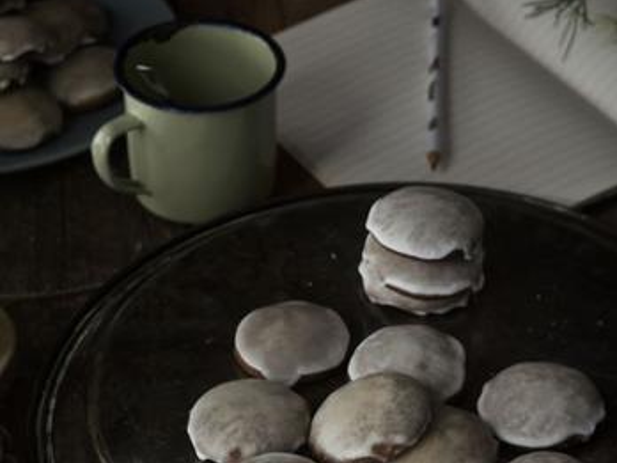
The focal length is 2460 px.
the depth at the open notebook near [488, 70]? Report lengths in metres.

That's 1.477m.

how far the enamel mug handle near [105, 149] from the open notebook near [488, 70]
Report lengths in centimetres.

approx 27.6cm

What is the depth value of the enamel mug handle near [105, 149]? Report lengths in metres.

Around 1.307m.

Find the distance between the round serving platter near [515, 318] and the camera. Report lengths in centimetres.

Around 122.2cm.

